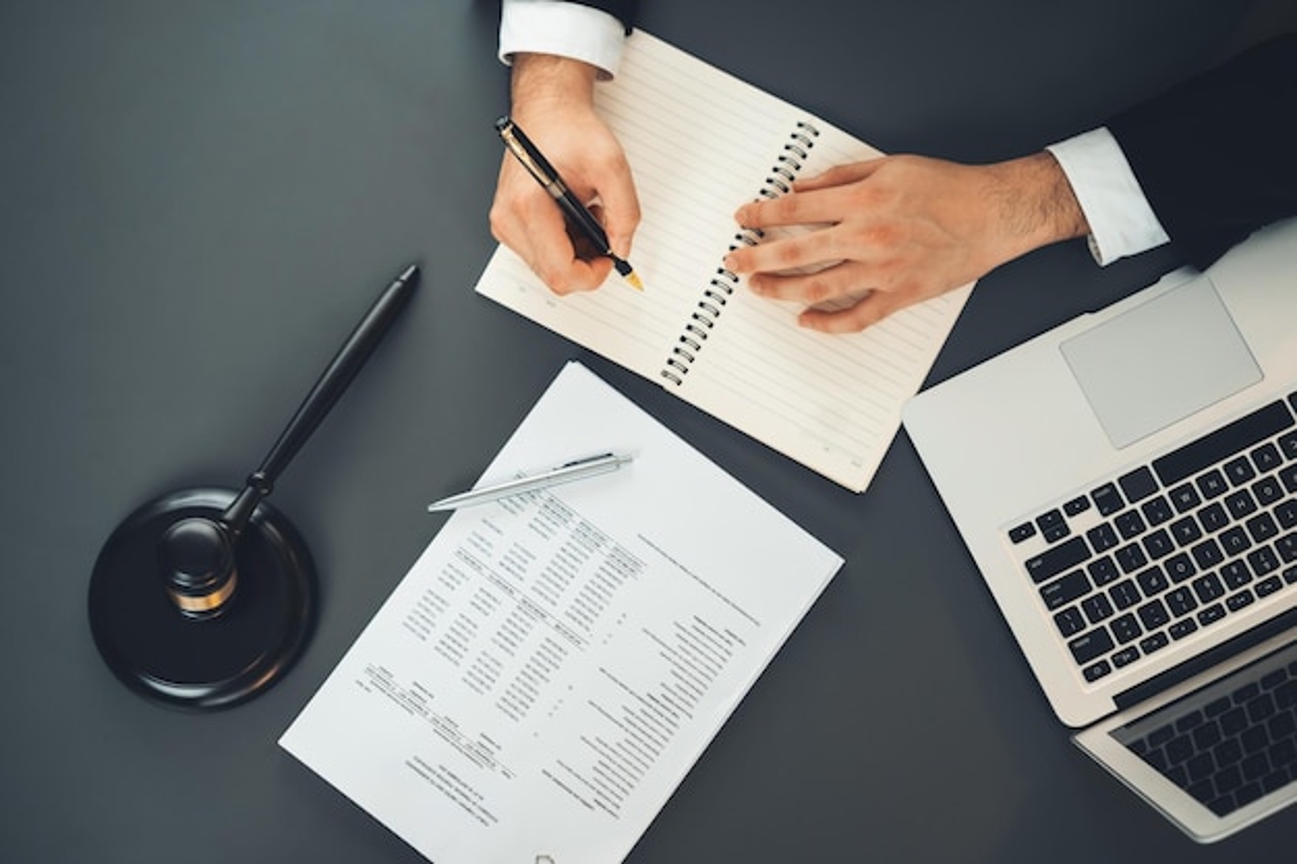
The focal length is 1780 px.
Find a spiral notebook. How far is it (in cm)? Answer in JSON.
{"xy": [709, 301], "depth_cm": 112.1}
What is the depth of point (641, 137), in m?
1.128
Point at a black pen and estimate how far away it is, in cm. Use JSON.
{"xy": [562, 193], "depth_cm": 105.6}
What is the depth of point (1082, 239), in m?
1.142
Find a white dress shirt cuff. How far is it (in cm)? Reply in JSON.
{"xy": [1109, 195], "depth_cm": 111.2}
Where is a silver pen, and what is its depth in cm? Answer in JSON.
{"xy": [535, 481], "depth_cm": 110.3}
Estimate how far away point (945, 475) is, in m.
1.120
